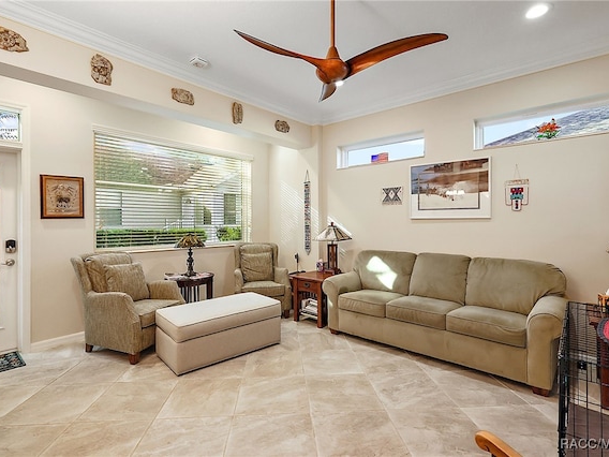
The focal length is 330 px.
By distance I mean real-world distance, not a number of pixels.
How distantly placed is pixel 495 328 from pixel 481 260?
0.93 meters

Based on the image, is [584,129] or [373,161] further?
[373,161]

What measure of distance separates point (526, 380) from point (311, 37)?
3.28 metres

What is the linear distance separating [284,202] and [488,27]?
11.5ft

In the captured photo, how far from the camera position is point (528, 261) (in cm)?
323

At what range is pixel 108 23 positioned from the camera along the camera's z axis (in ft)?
8.30

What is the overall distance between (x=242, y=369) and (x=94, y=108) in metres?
3.35

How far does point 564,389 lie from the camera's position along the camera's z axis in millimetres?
1233

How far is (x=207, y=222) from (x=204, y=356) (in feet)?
7.97

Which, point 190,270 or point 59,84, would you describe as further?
point 190,270

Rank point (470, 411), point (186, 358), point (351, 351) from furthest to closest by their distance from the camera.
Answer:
point (351, 351), point (186, 358), point (470, 411)

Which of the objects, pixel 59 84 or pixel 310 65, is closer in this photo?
pixel 59 84

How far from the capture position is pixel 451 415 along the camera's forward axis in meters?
2.29

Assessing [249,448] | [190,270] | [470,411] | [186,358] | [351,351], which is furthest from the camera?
[190,270]

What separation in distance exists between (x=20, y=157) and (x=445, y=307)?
449 cm

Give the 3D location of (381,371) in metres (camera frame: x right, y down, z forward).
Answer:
(0.68, 1.28, 2.95)

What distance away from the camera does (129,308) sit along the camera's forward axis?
121 inches

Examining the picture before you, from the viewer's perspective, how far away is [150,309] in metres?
3.32

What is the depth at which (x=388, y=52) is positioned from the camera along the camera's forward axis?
206 cm

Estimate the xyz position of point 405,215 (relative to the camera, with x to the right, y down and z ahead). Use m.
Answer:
(1.27, -0.17, 4.16)

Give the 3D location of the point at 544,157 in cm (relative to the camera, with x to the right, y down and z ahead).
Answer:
(231, -69, 322)

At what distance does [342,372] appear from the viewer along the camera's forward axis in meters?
2.93

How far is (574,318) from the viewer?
2.66 m
